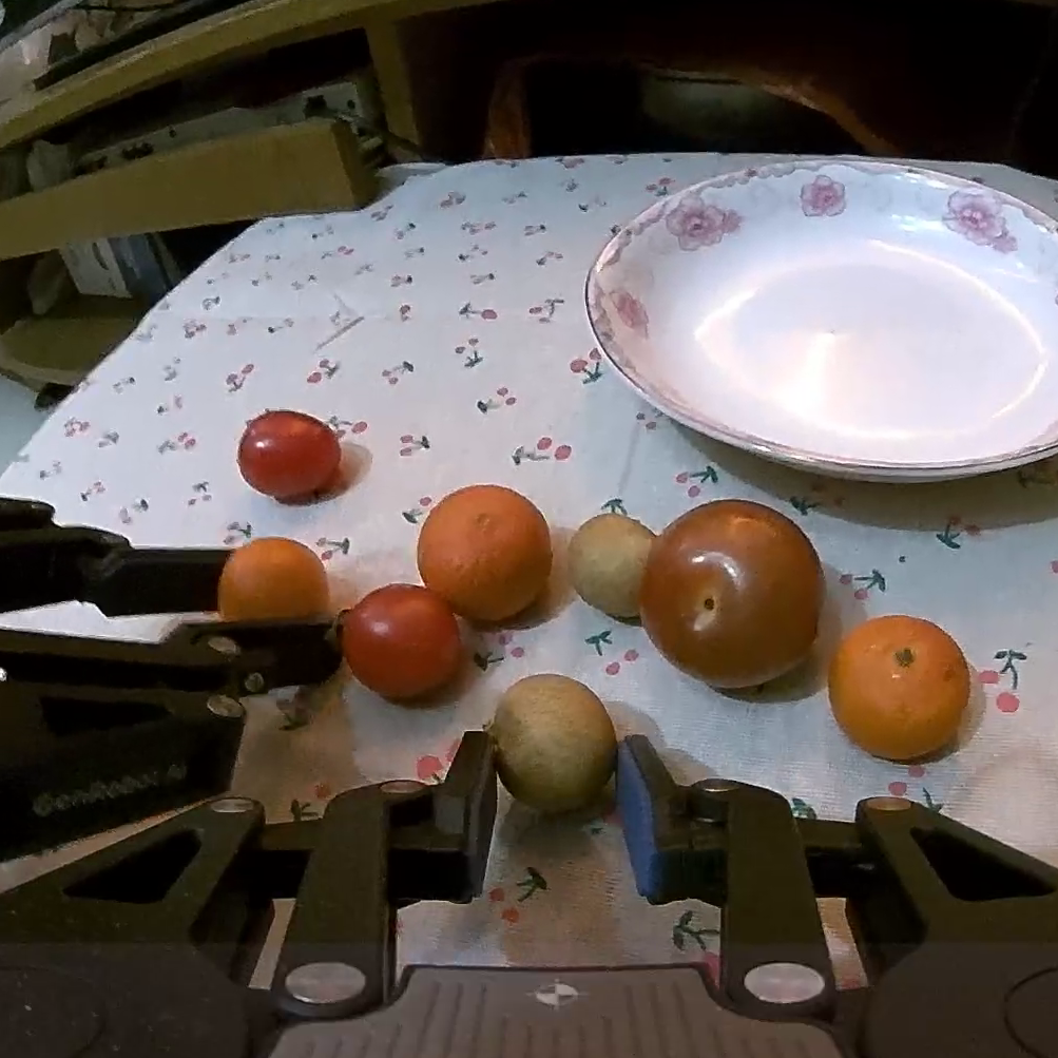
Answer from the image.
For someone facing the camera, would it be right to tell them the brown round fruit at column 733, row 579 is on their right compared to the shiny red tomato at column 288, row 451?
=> No.
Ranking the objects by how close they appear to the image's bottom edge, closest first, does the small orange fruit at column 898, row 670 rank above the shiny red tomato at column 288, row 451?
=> Yes.
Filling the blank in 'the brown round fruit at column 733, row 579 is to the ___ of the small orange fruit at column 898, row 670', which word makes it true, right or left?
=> Left.
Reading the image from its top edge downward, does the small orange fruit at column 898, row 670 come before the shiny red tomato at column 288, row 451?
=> No.
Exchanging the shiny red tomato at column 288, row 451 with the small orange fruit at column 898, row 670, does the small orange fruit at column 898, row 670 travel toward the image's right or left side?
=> Left.
